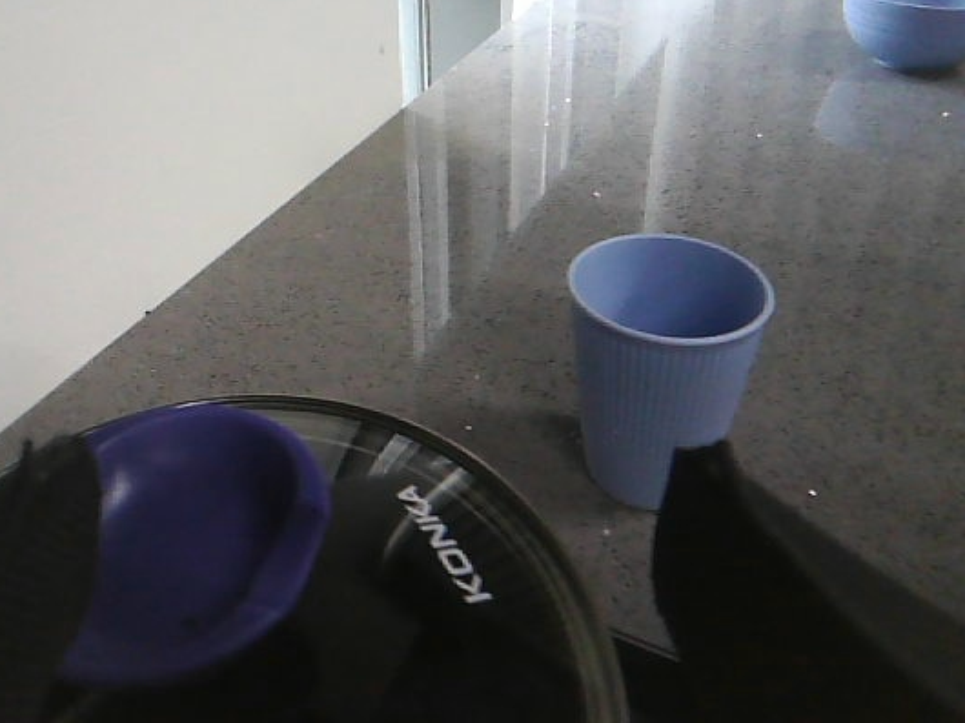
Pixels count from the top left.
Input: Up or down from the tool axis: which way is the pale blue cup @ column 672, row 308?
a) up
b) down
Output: b) down
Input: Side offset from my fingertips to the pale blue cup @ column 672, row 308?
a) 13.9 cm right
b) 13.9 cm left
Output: a) 13.9 cm right
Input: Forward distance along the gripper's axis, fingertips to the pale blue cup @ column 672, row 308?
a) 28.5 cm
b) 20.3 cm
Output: a) 28.5 cm
